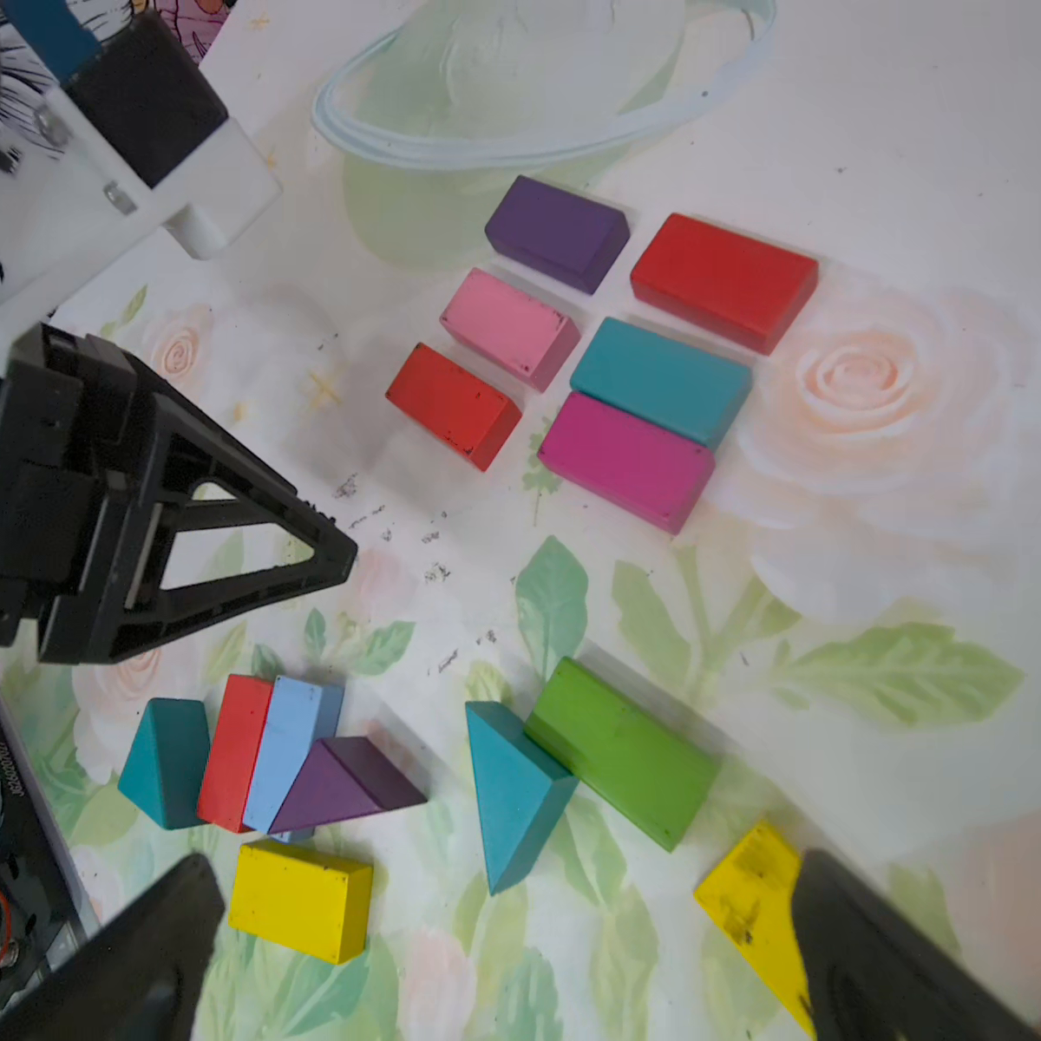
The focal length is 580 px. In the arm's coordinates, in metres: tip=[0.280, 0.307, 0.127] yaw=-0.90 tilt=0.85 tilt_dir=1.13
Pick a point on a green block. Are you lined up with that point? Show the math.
Green block: at (623, 749)
Where the gripper would land if it went straight down: (650, 802)
Gap right in the picture ≈ -0.007 m
Gap up in the picture ≈ 0.015 m
Picture right, in the arm's axes = (cos(yaw), sin(yaw)) = (cos(-0.90), sin(-0.90)) = (0.622, -0.783)
Picture up, in the arm's axes = (-sin(yaw), cos(yaw)) = (0.783, 0.622)
Move = gap right × picture right + gap up × picture up = -0.007 × (0.622, -0.783) + 0.015 × (0.783, 0.622) = (0.007, 0.015) m
Target = tip + move = (0.280, 0.307) + (0.007, 0.015) = (0.287, 0.322) m
Length of the move = √(0.007² + 0.015²) = 0.017 m
Lined up (within 0.02 m)? 0.017 < 0.02, so yes
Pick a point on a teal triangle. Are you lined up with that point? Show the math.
Teal triangle: at (514, 794)
Where the gripper would land if it went straight down: (650, 802)
Gap right in the picture ≈ -0.040 m
Gap up in the picture ≈ 0.001 m
Picture right, in the arm's axes = (cos(yaw), sin(yaw)) = (cos(-0.90), sin(-0.90)) = (0.622, -0.783)
Picture up, in the arm's axes = (-sin(yaw), cos(yaw)) = (0.783, 0.622)
Move = gap right × picture right + gap up × picture up = -0.040 × (0.622, -0.783) + 0.001 × (0.783, 0.622) = (-0.024, 0.032) m
Target = tip + move = (0.280, 0.307) + (-0.024, 0.032) = (0.256, 0.339) m
Length of the move = √((-0.024)² + 0.032²) = 0.040 m
Lined up (within 0.02 m)? 0.040 ≥ 0.02, so no
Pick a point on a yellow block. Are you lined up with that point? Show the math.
Yellow block: at (753, 902)
Where the gripper would land if it went straight down: (650, 802)
Gap right in the picture ≈ 0.028 m
Gap up in the picture ≈ -0.022 m
Picture right, in the arm's axes = (cos(yaw), sin(yaw)) = (cos(-0.90), sin(-0.90)) = (0.622, -0.783)
Picture up, in the arm's axes = (-sin(yaw), cos(yaw)) = (0.783, 0.622)
Move = gap right × picture right + gap up × picture up = 0.028 × (0.622, -0.783) + (-0.022) × (0.783, 0.622) = (0.000, -0.036) m
Target = tip + move = (0.280, 0.307) + (0.000, -0.036) = (0.280, 0.271) m
Length of the move = √(0.000² + (-0.036)²) = 0.036 m
Lined up (within 0.02 m)? 0.036 ≥ 0.02, so no
